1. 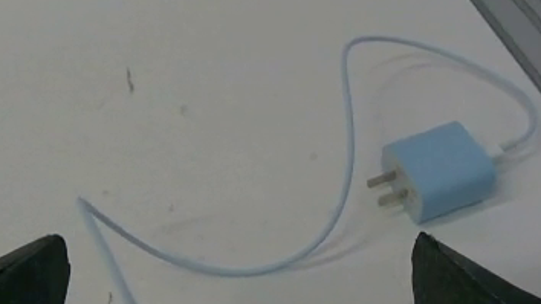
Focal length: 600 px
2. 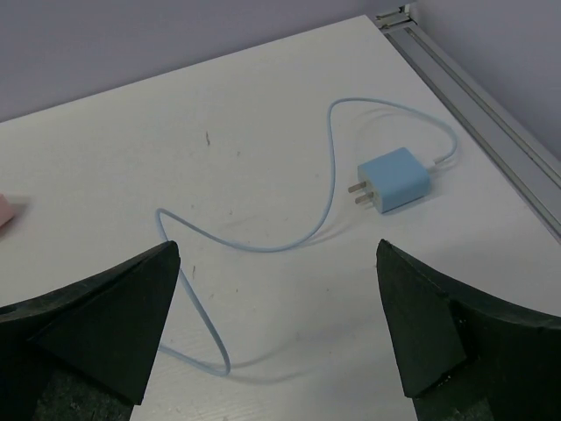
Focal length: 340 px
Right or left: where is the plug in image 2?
Right
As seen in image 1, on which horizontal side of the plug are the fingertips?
Left
